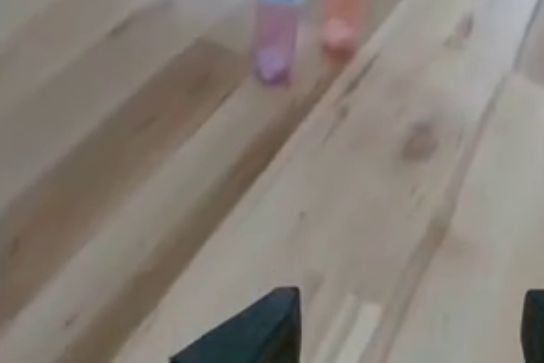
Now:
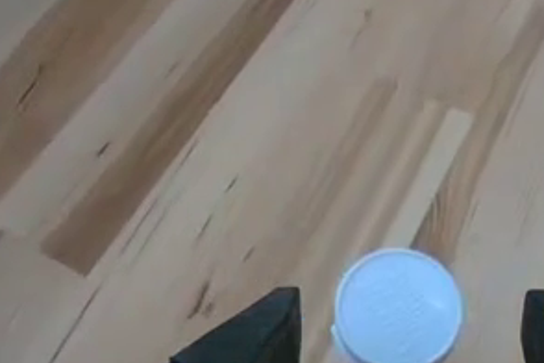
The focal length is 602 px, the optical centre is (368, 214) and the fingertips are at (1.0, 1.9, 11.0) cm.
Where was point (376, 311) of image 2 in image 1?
out of view
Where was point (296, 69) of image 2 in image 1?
[242, 259]
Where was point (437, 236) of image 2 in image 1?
out of view
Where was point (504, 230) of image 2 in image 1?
out of view
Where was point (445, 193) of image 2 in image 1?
out of view
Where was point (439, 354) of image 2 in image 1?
out of view
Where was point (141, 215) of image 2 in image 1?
out of view
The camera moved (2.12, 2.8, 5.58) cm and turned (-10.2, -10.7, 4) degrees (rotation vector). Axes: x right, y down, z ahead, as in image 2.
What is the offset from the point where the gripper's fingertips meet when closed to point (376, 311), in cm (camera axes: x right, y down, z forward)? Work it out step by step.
Same point in image 1: out of view, so can't triangulate
Estimated depth: about 11.9 cm
Right of the camera = (x - centre x) * depth / focal length = (376 - 368) * 11.9 / 602 = 0.2 cm
Down from the camera = (y - centre y) * depth / focal length = (311 - 214) * 11.9 / 602 = 1.9 cm
Offset = (right, down, depth) - fingertips = (0.2, 1.9, 11.9) - (1.0, 1.9, 11.0) = (-0.8, 0.0, 0.9) cm
Between the fingers? maybe
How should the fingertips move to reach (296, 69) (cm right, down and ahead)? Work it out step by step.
Same point in image 1: (242, 259)
Lens distortion: small
Without the rotation = (242, 259) rotated by (10.2, 10.7, -4) degrees = (356, 156)
Shift in y = 156 - 69 = 87 px
Pixels from centre = 156 - 214 = -58 px
Depth = (focal length * move down - pixels from centre * move ahead) / shift = (602 * 2.8 - (-58) * 5.58) / 87 = (1685.6 - (-323.64)) / 87 = 2009.24 / 87 = 23.1 cm
Right of the camera = (x - centre x) * depth / focal length = (296 - 368) * 23.1 / 602 = -2.8 cm
Down from the camera = (y - centre y) * depth / focal length = (69 - 214) * 23.1 / 602 = -5.6 cm
Offset = (right, down, depth) - fingertips = (-2.8, -5.6, 23.1) - (1.0, 1.9, 11.0) = (-3.8, -7.5, 12.1) cm
Between the fingers? no
